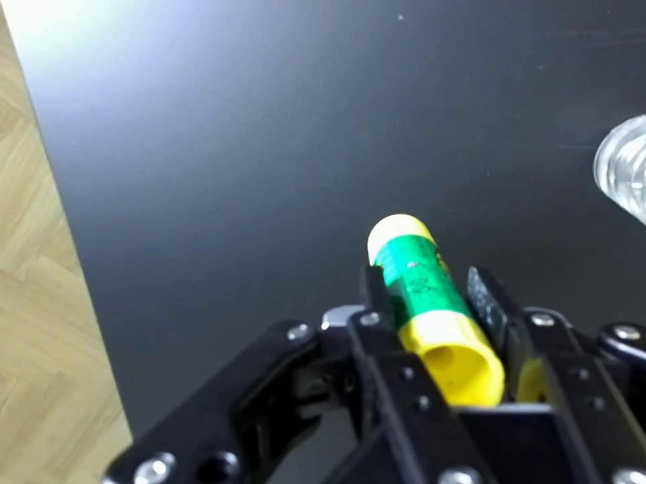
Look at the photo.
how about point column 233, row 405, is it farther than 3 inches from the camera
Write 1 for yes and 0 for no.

1

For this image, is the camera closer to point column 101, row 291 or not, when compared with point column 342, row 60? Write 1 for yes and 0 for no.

0

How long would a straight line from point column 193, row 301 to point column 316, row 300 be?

3.1 inches

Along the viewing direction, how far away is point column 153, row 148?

11.2 inches

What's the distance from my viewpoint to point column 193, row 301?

12.7 inches

